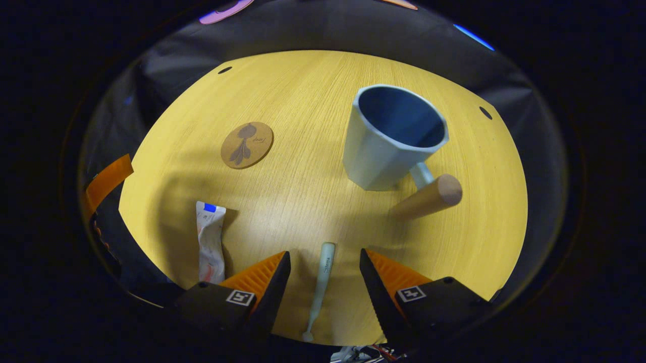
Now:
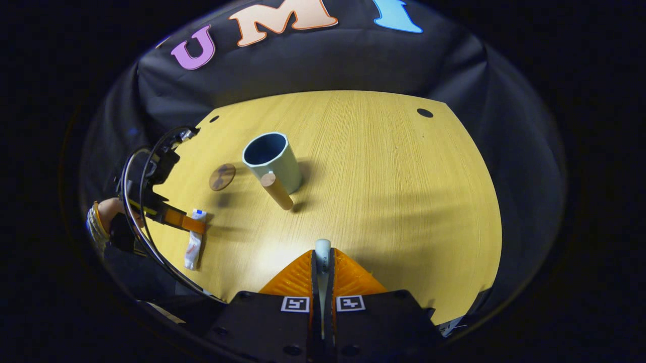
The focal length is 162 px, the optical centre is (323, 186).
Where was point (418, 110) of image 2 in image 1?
[480, 108]
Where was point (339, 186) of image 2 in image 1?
hidden
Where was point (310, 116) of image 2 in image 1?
[379, 79]
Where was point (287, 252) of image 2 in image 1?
hidden
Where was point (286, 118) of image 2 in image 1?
[345, 75]
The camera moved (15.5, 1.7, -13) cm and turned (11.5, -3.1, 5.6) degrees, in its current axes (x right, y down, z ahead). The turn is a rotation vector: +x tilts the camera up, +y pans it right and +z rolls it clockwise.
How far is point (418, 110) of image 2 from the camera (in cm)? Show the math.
Match in image 1: (480, 108)
Lens distortion: too large to triangulate
Depth by eye ≈ 39.8 cm
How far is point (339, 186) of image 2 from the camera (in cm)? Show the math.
Match in image 1: hidden, so can't triangulate
Depth by eye ≈ 29.8 cm
